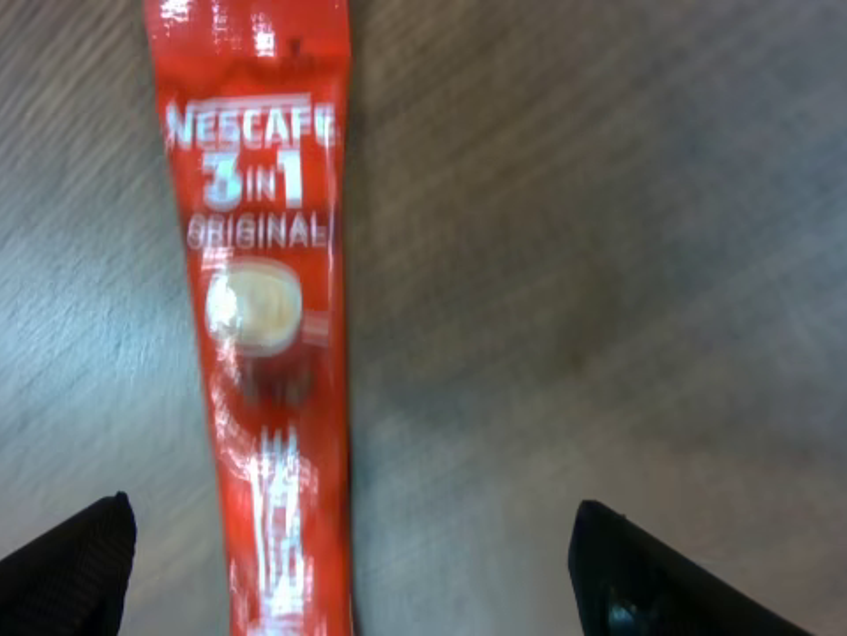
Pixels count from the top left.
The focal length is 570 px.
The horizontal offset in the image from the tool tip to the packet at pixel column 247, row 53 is 1.7 centimeters left.
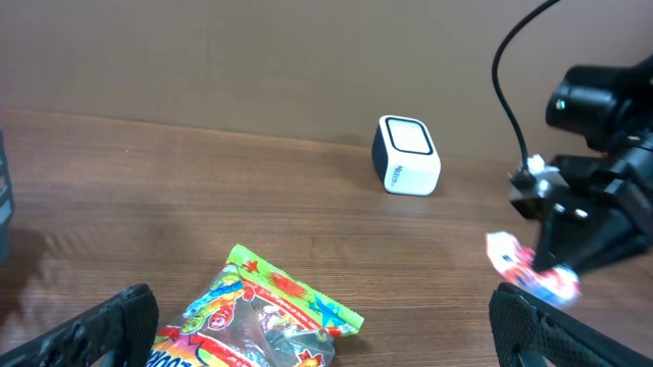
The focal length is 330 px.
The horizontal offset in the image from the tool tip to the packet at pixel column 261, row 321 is 5.2 centimeters left.
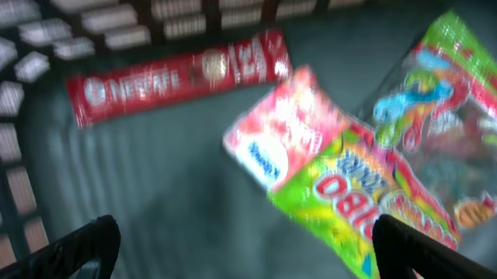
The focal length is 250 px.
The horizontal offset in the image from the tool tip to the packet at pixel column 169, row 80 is 5.4 centimeters left.
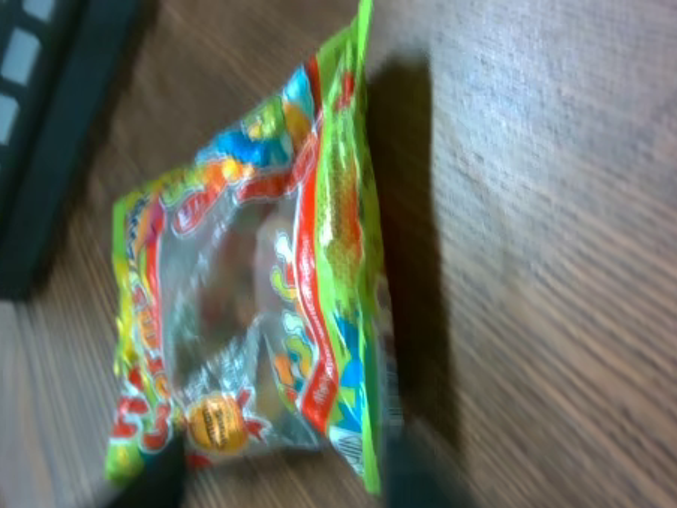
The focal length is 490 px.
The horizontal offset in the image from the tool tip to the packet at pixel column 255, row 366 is 1.0 centimeters left.
